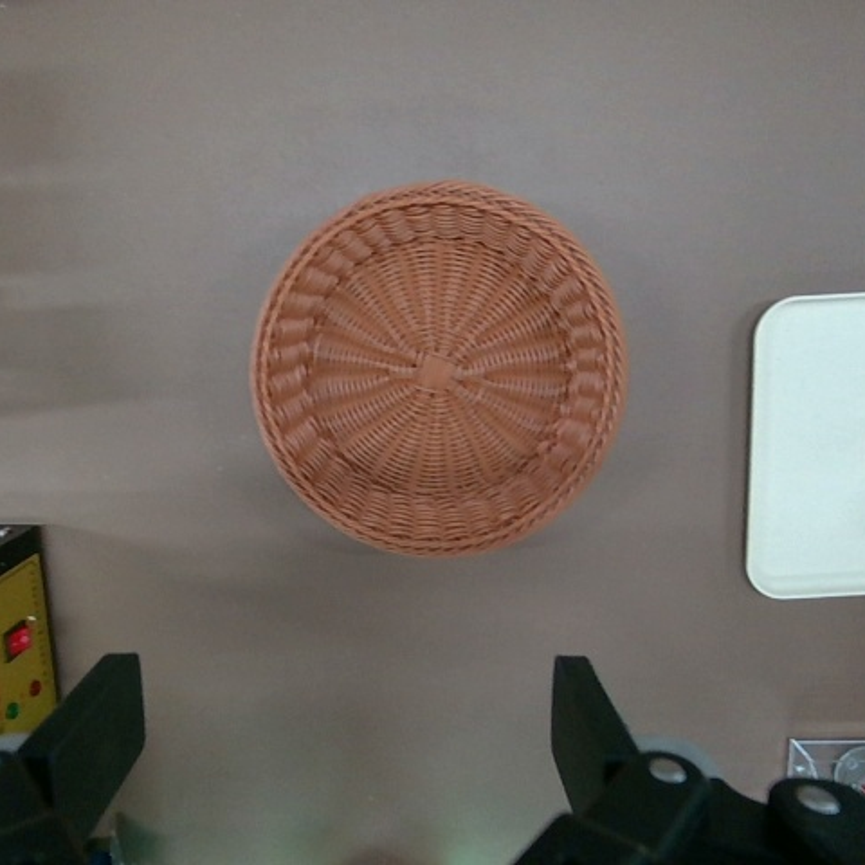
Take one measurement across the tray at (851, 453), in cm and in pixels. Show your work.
Physical size ≈ 26.7 cm
Edge pixels: (860, 294), (860, 595)
Size in the image = 595 - 294 = 301 px
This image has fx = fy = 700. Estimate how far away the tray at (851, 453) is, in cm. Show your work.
Depth = focal length * physical size / size in the image = 700 * 26.7 / 301 = 62.1 cm
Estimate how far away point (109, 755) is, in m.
0.132
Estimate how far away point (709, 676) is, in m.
0.649
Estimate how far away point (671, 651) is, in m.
0.645
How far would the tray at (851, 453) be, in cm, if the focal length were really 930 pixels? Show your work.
Depth = focal length * physical size / size in the image = 930 * 26.7 / 301 = 82.5 cm
